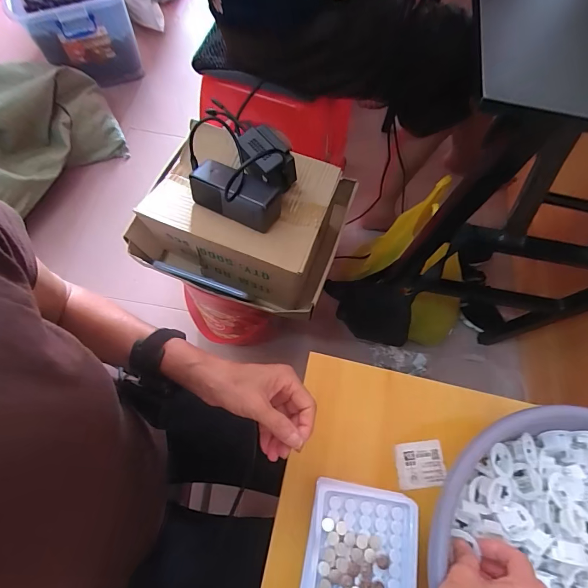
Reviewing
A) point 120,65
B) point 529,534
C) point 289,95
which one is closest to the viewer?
point 529,534

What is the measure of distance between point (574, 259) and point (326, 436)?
1.531ft

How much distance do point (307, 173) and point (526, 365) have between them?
31.05 inches

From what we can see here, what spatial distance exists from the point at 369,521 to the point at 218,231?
0.400 metres

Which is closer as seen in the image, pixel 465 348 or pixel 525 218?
pixel 525 218

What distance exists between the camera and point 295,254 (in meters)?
0.511

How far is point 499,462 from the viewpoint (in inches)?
14.54

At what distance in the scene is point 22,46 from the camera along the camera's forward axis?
1.032 metres

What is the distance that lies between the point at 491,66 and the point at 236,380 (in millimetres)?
786

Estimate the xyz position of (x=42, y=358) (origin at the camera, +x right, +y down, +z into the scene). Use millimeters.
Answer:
(-164, 42, 239)

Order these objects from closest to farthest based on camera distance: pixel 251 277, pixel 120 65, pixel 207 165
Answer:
pixel 207 165, pixel 251 277, pixel 120 65

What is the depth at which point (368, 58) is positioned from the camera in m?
0.682

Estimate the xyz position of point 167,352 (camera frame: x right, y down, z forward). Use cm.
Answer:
(-12.2, 5.7, 35.4)

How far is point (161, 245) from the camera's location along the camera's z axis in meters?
0.628

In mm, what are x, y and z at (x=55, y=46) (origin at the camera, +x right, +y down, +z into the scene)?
(-664, -690, 1023)

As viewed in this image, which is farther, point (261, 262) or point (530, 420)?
point (261, 262)

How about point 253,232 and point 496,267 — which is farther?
point 496,267

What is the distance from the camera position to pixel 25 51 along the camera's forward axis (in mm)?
1054

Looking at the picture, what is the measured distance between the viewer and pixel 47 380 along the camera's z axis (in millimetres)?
236

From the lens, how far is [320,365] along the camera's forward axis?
45.8 centimetres

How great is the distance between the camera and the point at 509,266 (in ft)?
3.464

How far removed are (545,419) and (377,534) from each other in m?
0.197

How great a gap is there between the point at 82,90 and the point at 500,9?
1018 mm
